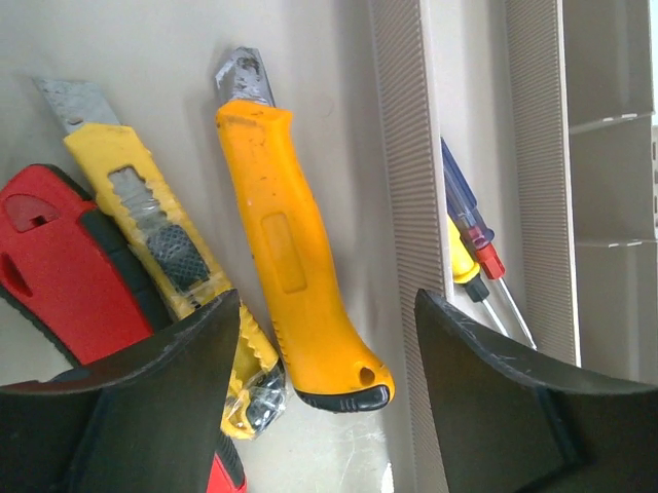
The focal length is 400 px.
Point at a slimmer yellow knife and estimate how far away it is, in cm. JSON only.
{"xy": [155, 227], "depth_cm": 14.5}
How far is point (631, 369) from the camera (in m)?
0.347
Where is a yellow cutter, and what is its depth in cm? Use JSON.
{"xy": [293, 258], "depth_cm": 15.0}
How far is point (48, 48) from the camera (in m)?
0.139
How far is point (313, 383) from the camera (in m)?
0.154
